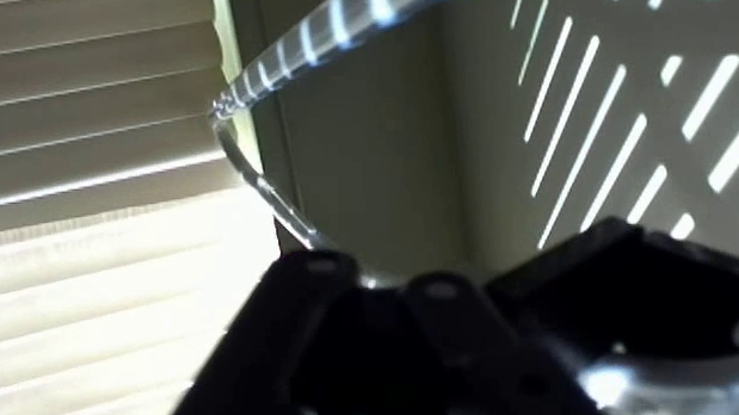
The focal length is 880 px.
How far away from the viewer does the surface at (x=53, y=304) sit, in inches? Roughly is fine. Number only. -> 16
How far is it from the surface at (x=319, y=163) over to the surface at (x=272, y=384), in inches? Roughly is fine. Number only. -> 13
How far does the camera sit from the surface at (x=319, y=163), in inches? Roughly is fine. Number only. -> 17
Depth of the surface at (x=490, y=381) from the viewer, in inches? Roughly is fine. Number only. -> 4
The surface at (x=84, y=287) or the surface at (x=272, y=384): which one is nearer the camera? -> surface at (x=272, y=384)
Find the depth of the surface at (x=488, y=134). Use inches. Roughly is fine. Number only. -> 16
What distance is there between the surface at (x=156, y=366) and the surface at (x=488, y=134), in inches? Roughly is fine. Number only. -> 8
